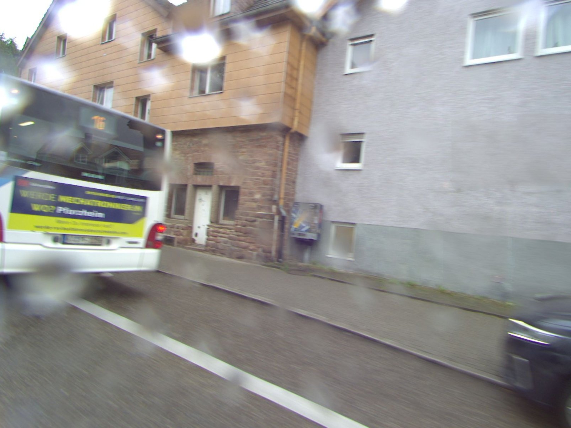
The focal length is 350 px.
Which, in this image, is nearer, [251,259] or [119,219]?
[119,219]

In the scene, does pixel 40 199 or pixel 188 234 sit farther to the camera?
pixel 188 234

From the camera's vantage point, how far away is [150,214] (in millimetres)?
5714

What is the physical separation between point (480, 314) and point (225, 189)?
7.88m

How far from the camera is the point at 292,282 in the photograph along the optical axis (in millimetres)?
8085

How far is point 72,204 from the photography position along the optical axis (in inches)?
193

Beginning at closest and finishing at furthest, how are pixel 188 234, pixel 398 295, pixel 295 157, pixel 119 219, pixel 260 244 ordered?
1. pixel 119 219
2. pixel 398 295
3. pixel 260 244
4. pixel 295 157
5. pixel 188 234

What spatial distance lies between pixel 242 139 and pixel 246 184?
135 centimetres

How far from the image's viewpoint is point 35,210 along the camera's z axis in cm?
459

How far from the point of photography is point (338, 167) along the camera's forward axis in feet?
34.5

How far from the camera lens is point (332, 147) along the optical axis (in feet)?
34.8

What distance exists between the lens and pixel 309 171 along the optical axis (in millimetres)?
10977

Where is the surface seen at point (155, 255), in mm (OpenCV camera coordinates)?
(-2107, 652, 5823)

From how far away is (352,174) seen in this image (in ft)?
33.3

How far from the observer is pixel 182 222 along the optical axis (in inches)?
470

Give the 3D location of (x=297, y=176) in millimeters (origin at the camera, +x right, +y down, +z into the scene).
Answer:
(398, -1150, 11119)

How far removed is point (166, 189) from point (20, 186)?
1940mm

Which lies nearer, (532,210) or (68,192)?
(68,192)

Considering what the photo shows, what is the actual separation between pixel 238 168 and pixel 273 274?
3.64 m

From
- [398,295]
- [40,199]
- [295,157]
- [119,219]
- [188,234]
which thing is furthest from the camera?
[188,234]

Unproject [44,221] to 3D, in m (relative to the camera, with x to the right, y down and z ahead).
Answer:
(-3.08, 0.09, 4.67)

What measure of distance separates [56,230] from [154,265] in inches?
58.4

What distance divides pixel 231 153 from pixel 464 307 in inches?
300
